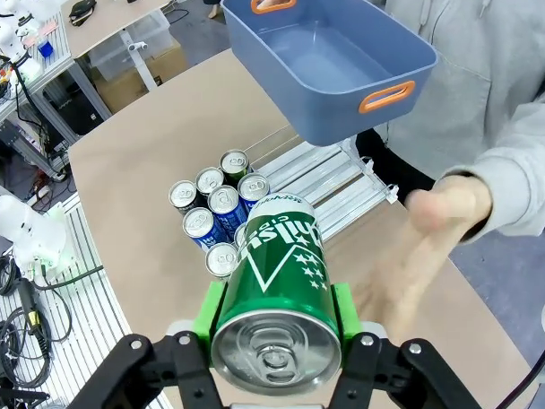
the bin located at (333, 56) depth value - 439 mm
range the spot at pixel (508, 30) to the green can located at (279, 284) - 464 mm
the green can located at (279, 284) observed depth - 110 mm
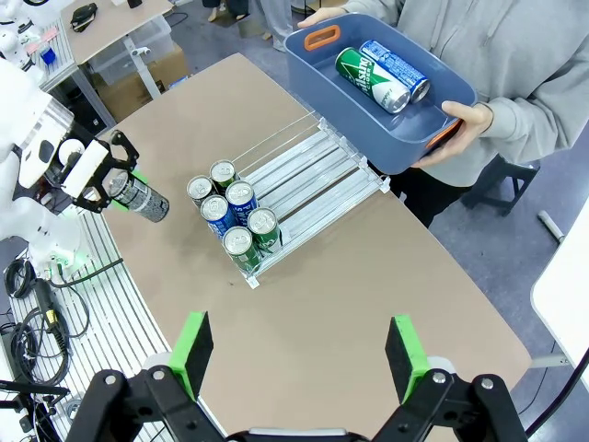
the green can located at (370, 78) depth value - 500 mm
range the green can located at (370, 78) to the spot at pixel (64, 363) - 1034 mm
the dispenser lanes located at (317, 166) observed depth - 766 mm
